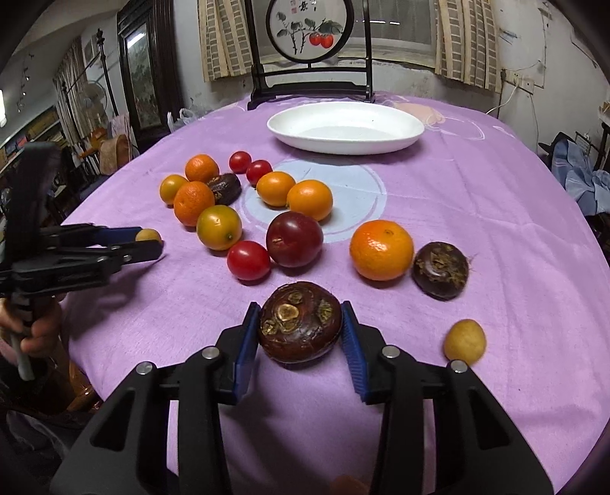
the white oval dish at (345, 128) range from camera (cm): 37.5
point (438, 364) distance to camera (cm): 10.8
point (324, 332) range from camera (cm): 9.5
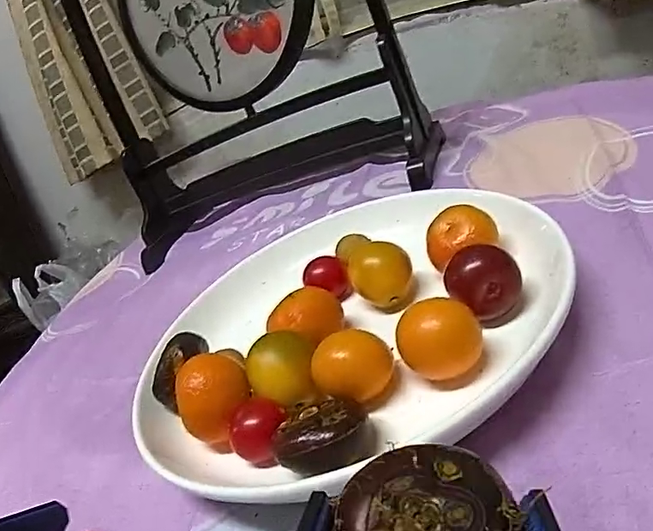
point (132, 23) range from camera (cm): 60.2
the white oval plate at (525, 361) distance to camera (cm): 18.4
point (570, 494) range from camera (cm): 16.2
